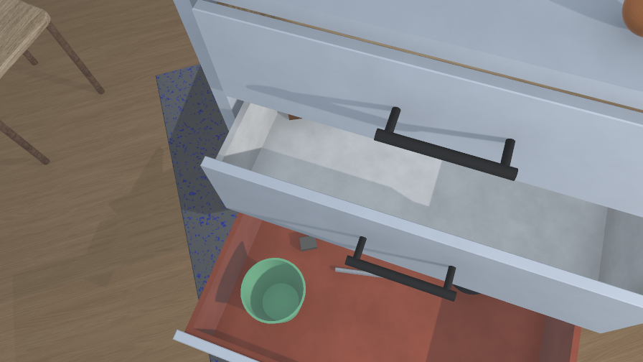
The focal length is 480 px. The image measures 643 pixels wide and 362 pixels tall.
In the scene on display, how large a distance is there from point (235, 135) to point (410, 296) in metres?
0.362

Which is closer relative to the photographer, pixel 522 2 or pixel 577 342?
pixel 522 2

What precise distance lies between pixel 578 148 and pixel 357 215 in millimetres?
204

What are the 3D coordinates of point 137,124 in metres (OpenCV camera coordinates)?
(-0.783, -0.240, 2.033)

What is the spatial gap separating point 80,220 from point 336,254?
1.479 m

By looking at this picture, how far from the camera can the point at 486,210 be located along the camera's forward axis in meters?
0.606

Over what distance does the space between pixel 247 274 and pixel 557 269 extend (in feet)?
1.242

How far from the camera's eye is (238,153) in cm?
57.7

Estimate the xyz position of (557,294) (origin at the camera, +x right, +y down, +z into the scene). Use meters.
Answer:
(0.235, 0.113, 0.477)

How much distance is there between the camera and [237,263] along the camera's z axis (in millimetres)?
712

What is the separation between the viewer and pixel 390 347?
2.245 ft

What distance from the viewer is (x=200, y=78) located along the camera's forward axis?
3.604 ft

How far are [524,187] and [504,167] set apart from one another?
251 millimetres

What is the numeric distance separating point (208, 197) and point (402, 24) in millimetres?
700

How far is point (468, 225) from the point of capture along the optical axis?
23.58 inches

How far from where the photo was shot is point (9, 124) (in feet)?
6.750

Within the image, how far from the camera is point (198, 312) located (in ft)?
2.015

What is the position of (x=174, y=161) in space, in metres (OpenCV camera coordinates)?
(-0.311, -0.042, 1.013)

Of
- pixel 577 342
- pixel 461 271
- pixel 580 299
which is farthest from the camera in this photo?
pixel 577 342

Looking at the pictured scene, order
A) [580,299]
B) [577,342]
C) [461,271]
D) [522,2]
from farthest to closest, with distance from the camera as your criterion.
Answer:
[577,342], [461,271], [580,299], [522,2]

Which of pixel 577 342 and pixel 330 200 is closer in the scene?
pixel 330 200

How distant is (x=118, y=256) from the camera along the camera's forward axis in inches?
70.76
